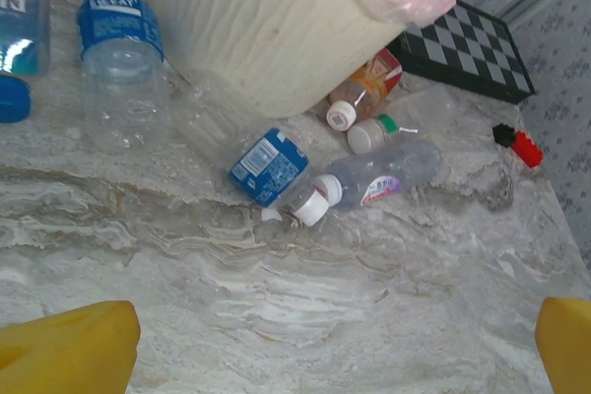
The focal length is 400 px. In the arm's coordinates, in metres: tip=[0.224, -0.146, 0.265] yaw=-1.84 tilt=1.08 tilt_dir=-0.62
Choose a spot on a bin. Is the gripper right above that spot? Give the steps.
Bin: at (264, 19)
Going straight down, the gripper lands at: (139, 374)
Error right in the image ≈ 0.012 m
Error up in the image ≈ 0.236 m
Image right, in the arm's axes = (cos(yaw), sin(yaw)) = (cos(-1.84), sin(-1.84)) = (-0.266, -0.964)
Image up, in the arm's axes = (-sin(yaw), cos(yaw)) = (0.964, -0.266)
Move = error right · image right + error up · image up = 0.012 · (-0.266, -0.964) + 0.236 · (0.964, -0.266) = (0.224, -0.074) m
Target = tip + move = (0.224, -0.146) + (0.224, -0.074) = (0.448, -0.220) m
Length of the move = √(0.224² + (-0.074)²) = 0.236 m
Lined up (within 0.02 m)? 0.236 ≥ 0.02, so no
